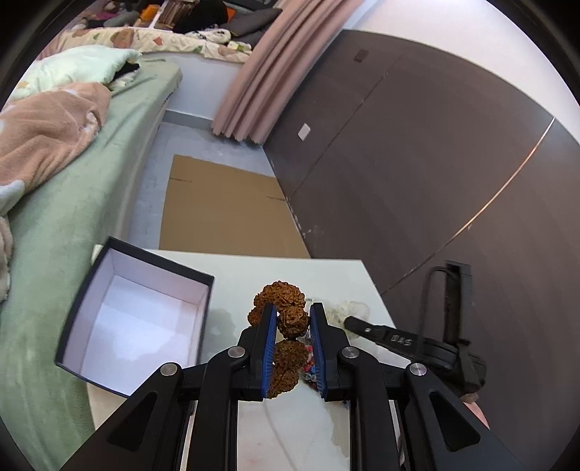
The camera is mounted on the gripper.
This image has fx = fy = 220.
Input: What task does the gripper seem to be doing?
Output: It seems to be picking up or setting down a crinkled brown item on the table, perhaps to tidy it into the box.
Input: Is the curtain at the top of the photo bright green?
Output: No, it's a dusty pink.
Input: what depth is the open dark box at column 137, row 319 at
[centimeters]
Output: 16.6
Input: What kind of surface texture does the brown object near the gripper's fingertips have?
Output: Bumpy and crinkled
